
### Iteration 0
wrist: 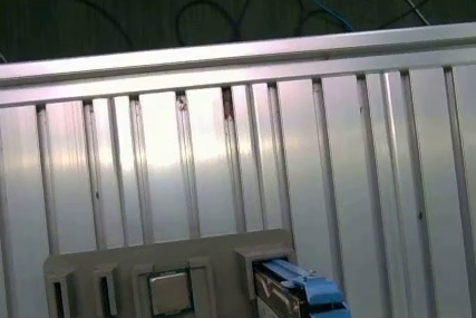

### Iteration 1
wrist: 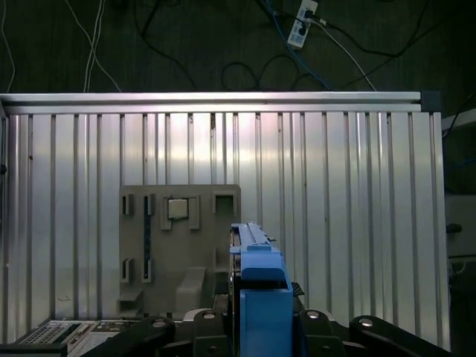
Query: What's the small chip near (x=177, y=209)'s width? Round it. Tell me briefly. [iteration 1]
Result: About 3 centimetres.
